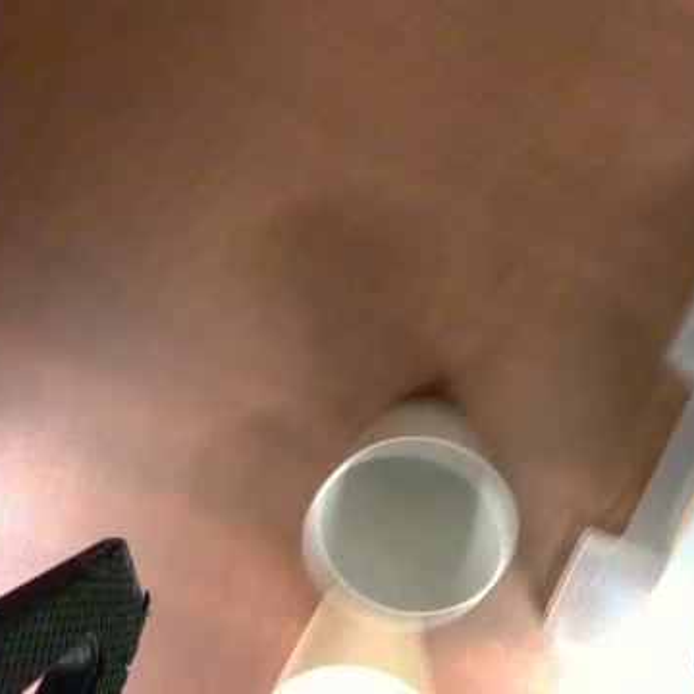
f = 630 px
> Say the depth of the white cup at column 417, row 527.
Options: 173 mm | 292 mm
292 mm
